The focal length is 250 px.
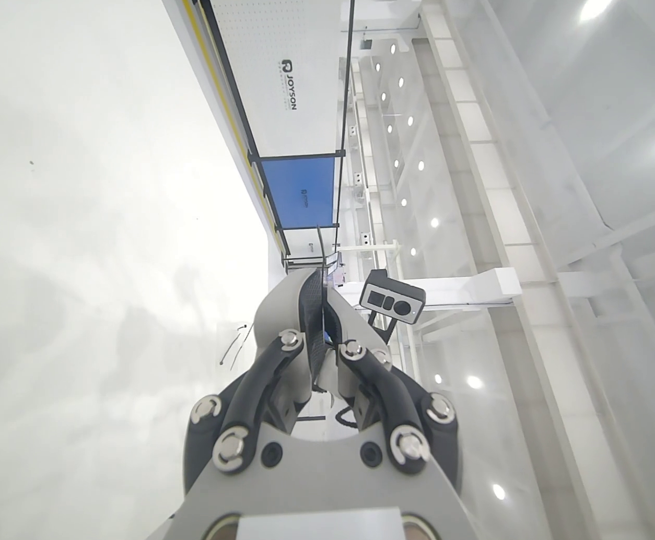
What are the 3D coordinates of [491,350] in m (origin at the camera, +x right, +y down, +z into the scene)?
(2.559, 1.260, 3.647)

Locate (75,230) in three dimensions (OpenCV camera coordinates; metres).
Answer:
(-0.189, -0.030, 0.172)

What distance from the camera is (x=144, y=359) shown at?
0.22 m

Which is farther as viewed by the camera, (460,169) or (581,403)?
(460,169)

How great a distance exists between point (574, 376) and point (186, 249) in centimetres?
397.6

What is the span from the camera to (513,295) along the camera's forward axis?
317.6cm

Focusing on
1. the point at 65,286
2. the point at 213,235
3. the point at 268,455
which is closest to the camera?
the point at 268,455

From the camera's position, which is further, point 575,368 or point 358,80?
point 358,80

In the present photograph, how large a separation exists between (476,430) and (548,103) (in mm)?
4694

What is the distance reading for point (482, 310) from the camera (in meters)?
3.89

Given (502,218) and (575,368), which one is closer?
(575,368)

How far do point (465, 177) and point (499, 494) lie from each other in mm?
5062

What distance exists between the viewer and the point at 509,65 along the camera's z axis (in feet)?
11.28

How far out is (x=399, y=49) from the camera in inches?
206.66

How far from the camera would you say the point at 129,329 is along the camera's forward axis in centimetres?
21.1

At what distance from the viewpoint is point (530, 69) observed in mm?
3145

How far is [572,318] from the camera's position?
9.060 ft

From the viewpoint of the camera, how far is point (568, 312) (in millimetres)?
2819

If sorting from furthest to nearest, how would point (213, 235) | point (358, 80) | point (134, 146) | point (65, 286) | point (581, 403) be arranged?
point (358, 80) > point (581, 403) > point (213, 235) > point (134, 146) > point (65, 286)

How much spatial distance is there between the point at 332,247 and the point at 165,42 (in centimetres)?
355.1

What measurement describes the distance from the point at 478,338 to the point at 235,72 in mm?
4620

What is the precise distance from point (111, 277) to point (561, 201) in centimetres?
421.2

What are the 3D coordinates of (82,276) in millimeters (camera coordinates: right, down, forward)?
(-187, 5, 173)
